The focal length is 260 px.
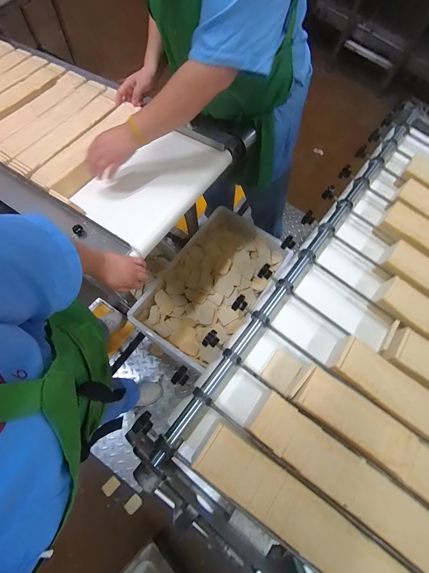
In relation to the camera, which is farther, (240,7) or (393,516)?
(240,7)

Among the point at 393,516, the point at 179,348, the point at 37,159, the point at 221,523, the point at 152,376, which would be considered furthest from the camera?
the point at 152,376

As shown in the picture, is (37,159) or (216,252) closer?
(37,159)

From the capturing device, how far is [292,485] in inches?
16.35

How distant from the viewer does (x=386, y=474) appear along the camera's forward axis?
445 millimetres

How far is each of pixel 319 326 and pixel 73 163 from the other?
2.405ft

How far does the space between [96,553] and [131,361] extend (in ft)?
2.78

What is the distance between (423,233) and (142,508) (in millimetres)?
1623

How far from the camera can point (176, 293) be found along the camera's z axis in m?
1.07

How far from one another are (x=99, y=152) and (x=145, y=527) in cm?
158.3

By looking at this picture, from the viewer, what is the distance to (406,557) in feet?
1.26

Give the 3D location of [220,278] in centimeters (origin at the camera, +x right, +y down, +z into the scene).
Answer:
(2.4, -3.2, 109.0)

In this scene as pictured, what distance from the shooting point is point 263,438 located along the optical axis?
429 mm

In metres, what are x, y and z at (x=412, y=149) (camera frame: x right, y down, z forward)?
(0.607, -0.420, 0.804)

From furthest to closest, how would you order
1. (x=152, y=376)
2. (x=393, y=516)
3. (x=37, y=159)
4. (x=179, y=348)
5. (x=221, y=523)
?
(x=152, y=376)
(x=179, y=348)
(x=37, y=159)
(x=221, y=523)
(x=393, y=516)

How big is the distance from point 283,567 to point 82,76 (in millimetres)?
1941

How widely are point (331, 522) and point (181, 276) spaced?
861 millimetres

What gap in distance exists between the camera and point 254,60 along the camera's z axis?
0.52m

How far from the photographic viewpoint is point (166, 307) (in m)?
1.07

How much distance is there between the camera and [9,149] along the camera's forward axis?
711mm

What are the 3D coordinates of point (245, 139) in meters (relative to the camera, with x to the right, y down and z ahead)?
(0.096, -0.460, 0.820)

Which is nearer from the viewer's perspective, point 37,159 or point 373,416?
point 373,416

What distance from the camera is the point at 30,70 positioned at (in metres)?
0.87
